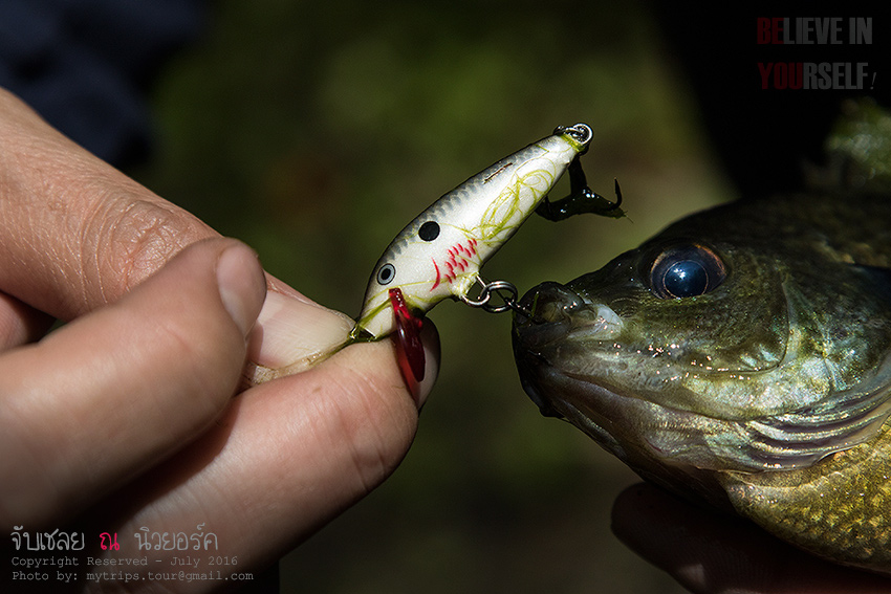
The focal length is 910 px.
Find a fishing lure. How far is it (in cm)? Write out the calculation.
Position in the image: (472, 241)
Edges: (348, 342), (591, 134)
Size in pixels = √((591 − 348)² + (342 − 134)²) = 320 px
Physical size ≈ 4.5 cm
Distance from the camera = focal length × physical size ÷ size in pixels = 910 × 4.5 ÷ 320 = 12.8 cm
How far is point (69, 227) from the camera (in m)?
0.134
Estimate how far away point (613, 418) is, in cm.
12.7
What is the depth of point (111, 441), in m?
0.110
